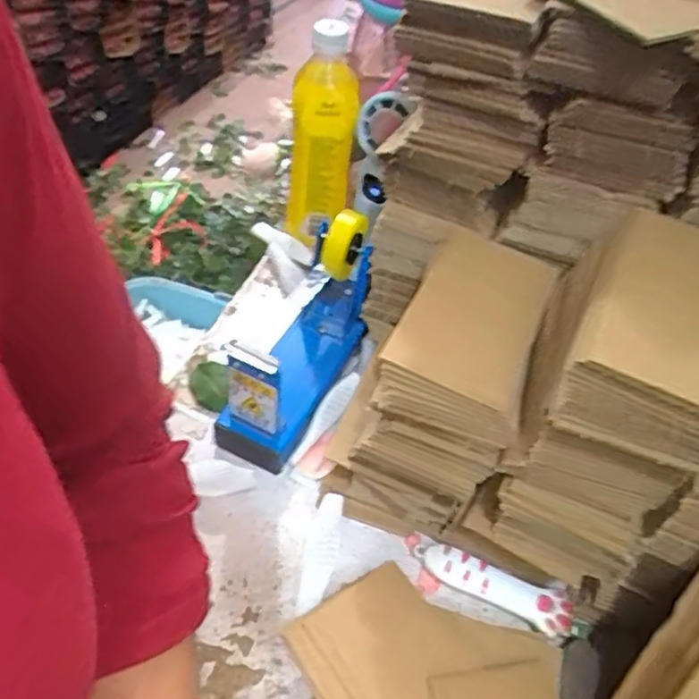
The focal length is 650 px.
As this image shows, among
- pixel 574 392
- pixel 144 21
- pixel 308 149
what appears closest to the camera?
pixel 574 392

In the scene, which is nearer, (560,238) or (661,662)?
(661,662)

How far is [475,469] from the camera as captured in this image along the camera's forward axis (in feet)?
1.346

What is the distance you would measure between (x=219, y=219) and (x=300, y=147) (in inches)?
68.39

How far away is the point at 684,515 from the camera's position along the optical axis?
1.150 ft

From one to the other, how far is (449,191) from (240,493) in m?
0.278

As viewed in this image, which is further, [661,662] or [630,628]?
[630,628]

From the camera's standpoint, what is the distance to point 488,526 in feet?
1.456

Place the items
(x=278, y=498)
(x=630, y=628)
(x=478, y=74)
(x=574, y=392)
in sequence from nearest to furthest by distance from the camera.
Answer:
(x=574, y=392), (x=478, y=74), (x=630, y=628), (x=278, y=498)

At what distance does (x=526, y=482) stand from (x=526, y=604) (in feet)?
0.405

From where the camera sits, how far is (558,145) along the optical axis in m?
0.411

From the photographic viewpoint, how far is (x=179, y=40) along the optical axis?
2.619 m

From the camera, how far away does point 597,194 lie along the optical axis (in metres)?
0.414

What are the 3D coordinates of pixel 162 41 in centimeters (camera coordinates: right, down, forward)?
(-73.6, -121.0, 256.8)

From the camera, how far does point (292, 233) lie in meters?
0.711

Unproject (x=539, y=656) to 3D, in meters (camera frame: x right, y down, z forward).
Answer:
(0.122, 0.198, 0.421)

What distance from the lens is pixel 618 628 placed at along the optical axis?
0.457 meters

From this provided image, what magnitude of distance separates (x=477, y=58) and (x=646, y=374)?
8.53 inches

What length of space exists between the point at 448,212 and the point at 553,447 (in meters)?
0.210

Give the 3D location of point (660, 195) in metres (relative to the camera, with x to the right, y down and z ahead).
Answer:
(0.192, -0.095, 0.403)

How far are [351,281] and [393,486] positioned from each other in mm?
193

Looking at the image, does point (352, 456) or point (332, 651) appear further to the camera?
point (352, 456)

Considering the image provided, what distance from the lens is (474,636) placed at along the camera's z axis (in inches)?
17.02
